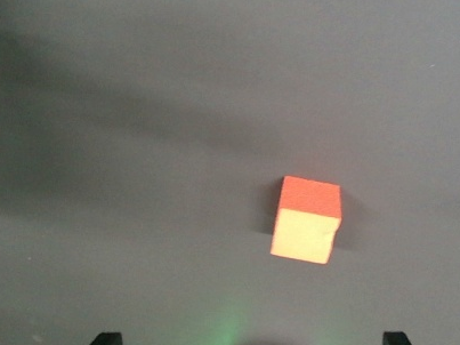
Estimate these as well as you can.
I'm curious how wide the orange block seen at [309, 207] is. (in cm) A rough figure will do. 6 cm
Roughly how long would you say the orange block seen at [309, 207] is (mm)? 85 mm
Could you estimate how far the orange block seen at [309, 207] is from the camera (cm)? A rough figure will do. 44 cm
